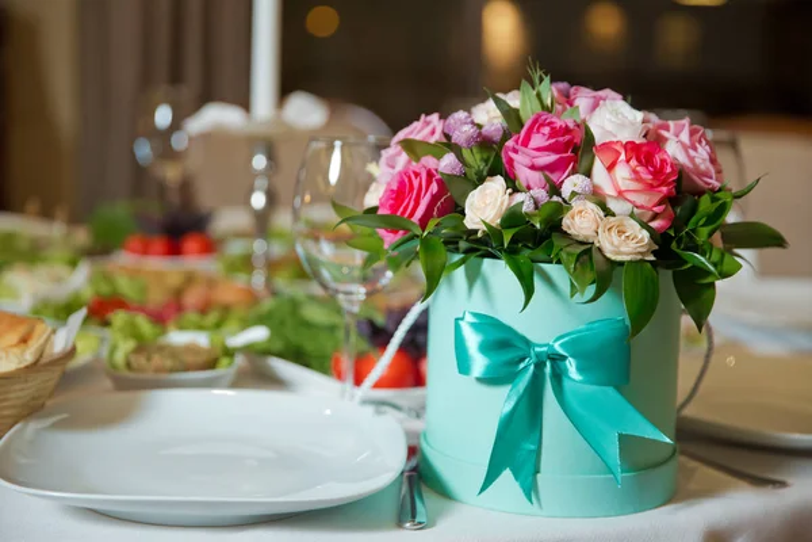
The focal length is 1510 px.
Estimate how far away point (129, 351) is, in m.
1.21
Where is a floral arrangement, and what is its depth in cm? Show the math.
Location: (559, 195)
Edges: (336, 207), (782, 240)
Span in pixels = sqrt((782 - 336)^2 + (240 - 207)^2) = 447 px
Real span ≈ 29.1 cm
Depth = focal length * real span / span in pixels = 1510 * 29.1 / 447 = 98.3 cm
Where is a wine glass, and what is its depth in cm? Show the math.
Location: (326, 240)
Edges: (332, 137), (351, 397)
Span in pixels = sqrt((351 - 332)^2 + (397 - 137)^2) = 261 px
Real span ≈ 19.3 cm
Depth = focal length * real span / span in pixels = 1510 * 19.3 / 261 = 111.7 cm
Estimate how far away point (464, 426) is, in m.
1.01
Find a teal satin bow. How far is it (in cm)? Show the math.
Location: (569, 380)
Edges: (455, 350), (671, 442)
Span in pixels = sqrt((671 - 455)^2 + (442 - 350)^2) = 235 px
Real span ≈ 15.3 cm
Depth = focal length * real span / span in pixels = 1510 * 15.3 / 235 = 98.3 cm
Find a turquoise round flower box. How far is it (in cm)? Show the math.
Location: (559, 435)
Edges: (429, 329), (675, 478)
Span in pixels = sqrt((675 - 429)^2 + (478 - 329)^2) = 288 px
Real span ≈ 19.0 cm
Depth = focal length * real span / span in pixels = 1510 * 19.0 / 288 = 99.6 cm
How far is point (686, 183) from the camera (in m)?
1.00
